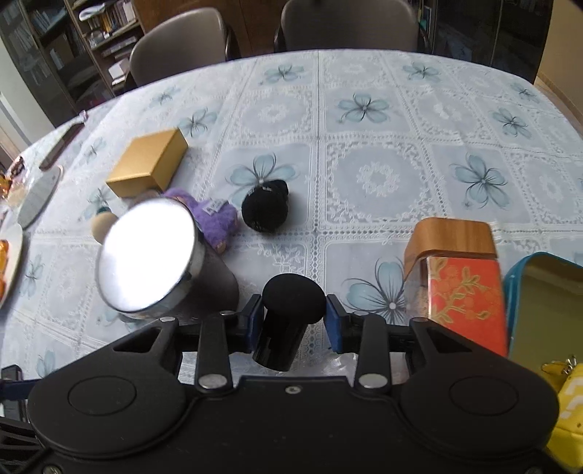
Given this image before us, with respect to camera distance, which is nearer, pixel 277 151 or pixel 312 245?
pixel 312 245

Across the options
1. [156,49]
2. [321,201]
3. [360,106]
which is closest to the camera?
[321,201]

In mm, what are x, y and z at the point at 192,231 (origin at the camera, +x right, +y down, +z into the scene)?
(-57, -4, 147)

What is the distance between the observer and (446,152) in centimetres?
27.3

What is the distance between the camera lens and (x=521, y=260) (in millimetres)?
162

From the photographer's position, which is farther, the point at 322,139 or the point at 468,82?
the point at 468,82

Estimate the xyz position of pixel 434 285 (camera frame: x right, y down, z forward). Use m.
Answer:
(0.082, 0.027, 0.141)

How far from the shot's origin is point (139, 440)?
34 millimetres

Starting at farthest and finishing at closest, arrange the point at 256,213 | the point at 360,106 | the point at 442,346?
the point at 360,106, the point at 256,213, the point at 442,346

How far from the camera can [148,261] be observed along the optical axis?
0.463 ft

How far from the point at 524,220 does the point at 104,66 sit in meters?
2.231

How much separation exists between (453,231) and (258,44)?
4.959 feet

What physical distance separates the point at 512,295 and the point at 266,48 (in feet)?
5.089

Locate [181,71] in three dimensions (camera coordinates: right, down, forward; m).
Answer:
(-0.451, -0.668, 0.877)

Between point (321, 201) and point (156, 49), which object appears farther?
point (156, 49)

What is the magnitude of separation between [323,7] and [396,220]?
3.061ft

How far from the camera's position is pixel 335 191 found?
26.3 centimetres

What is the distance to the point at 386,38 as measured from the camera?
0.748m

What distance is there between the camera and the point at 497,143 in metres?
0.272

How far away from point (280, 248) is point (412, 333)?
0.167m

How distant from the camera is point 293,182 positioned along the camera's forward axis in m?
0.276

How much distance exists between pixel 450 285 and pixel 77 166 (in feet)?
1.960

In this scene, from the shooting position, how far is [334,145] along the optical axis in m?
0.298
